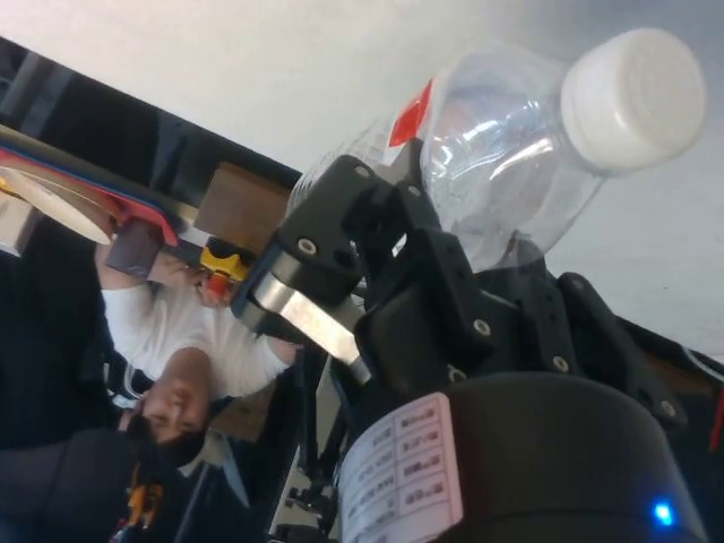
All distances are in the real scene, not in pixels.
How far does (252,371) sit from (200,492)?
1919 mm

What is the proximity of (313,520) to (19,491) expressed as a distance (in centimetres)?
335.8

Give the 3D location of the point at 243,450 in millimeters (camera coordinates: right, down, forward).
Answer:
(-617, 853, 3542)

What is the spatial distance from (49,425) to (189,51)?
1.677 meters

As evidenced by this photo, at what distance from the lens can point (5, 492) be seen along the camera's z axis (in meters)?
3.762

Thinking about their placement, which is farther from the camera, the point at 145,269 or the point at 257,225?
the point at 145,269

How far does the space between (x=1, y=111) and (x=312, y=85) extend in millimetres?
1003

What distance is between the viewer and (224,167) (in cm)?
84.8

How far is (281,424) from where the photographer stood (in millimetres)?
3569

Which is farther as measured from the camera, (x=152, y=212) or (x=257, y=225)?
(x=152, y=212)

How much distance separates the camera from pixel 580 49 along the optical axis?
350mm

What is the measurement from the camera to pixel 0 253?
1.527 m

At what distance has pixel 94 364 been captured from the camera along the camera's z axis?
6.774 feet

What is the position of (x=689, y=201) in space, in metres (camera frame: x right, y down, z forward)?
(0.215, -0.055, 0.460)

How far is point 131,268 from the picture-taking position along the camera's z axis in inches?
51.20

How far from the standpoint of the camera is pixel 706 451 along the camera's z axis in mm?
1072

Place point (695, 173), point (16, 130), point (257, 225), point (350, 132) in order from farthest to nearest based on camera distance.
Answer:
point (16, 130) → point (257, 225) → point (350, 132) → point (695, 173)

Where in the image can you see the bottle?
(509, 170)
